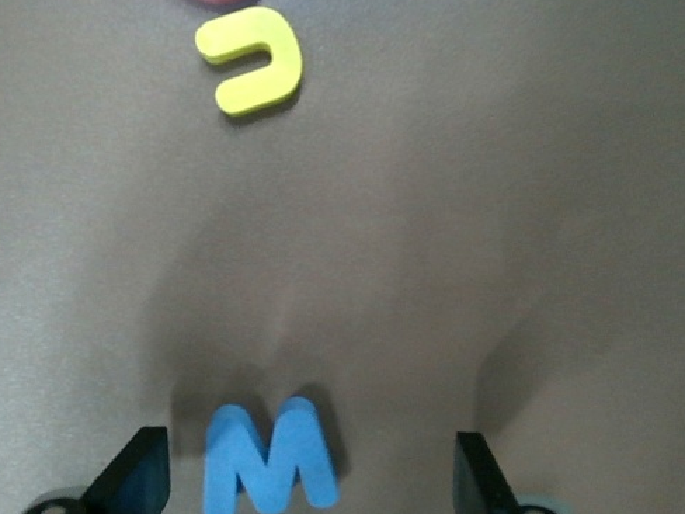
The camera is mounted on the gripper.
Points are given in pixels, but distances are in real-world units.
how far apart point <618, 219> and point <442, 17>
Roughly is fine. 8 cm
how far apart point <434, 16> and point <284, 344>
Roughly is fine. 10 cm
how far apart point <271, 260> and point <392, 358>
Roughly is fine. 4 cm
